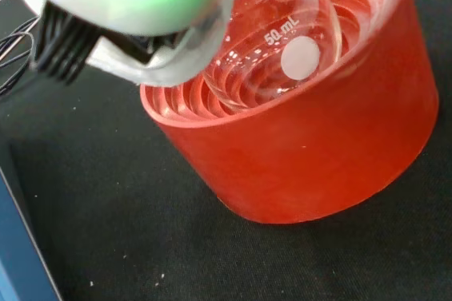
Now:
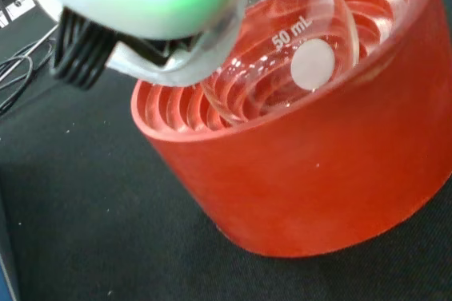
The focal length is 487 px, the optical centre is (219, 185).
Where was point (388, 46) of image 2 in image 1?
[363, 46]
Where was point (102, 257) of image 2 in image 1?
[116, 226]
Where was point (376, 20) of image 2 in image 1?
[357, 14]
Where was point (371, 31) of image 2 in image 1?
[353, 23]
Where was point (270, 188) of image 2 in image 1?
[264, 165]
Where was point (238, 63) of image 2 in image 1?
[234, 55]
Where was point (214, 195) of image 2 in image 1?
[217, 171]
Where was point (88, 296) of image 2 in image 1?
[105, 260]
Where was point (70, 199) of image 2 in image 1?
[82, 173]
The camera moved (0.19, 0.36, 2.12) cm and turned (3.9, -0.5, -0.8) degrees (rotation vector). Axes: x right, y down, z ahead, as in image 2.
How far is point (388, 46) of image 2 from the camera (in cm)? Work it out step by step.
Match in image 1: (363, 46)
Lens distortion: small
Corrected for the turn = (363, 46) rotated by (-3.9, 0.5, 0.8) degrees = (367, 83)
Shift in y = 83 - 46 = 37 px
Pixels from centre = 83 - 185 = -102 px
Depth = (focal length * move down - pixels from centre * move ahead) / shift = (487 * 0.36 - (-102) * 2.12) / 37 = (175.32 - (-216.24)) / 37 = 391.56 / 37 = 10.6 cm
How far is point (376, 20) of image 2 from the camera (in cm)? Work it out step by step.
Match in image 1: (357, 14)
Lens distortion: small
Corrected for the turn = (357, 14) rotated by (-3.9, 0.5, 0.8) degrees = (361, 52)
Shift in y = 52 - 20 = 32 px
Pixels from centre = 52 - 185 = -133 px
Depth = (focal length * move down - pixels from centre * move ahead) / shift = (487 * 0.36 - (-133) * 2.12) / 32 = (175.32 - (-281.96)) / 32 = 457.28 / 32 = 14.3 cm
